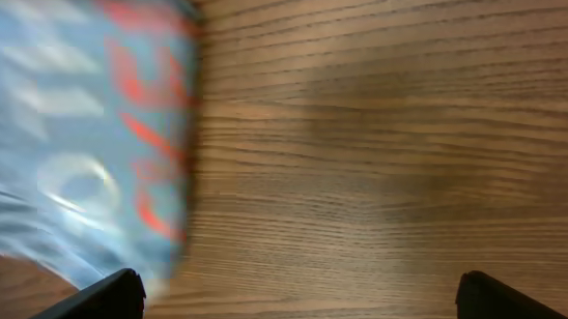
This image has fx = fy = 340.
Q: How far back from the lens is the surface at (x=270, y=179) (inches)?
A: 9.7 in
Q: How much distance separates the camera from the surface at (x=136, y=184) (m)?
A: 0.275 m
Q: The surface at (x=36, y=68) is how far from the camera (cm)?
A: 26.1 cm
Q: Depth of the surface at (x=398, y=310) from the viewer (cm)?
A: 25.9 cm
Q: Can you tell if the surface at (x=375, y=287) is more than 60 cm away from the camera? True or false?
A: False
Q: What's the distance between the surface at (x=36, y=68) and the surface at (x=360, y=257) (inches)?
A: 11.1 in
